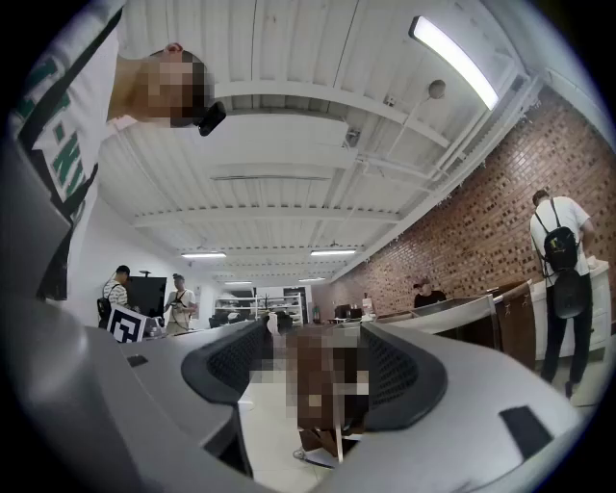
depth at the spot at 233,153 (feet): 4.0
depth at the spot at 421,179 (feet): 6.7
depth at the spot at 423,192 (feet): 7.6
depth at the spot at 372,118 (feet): 4.1
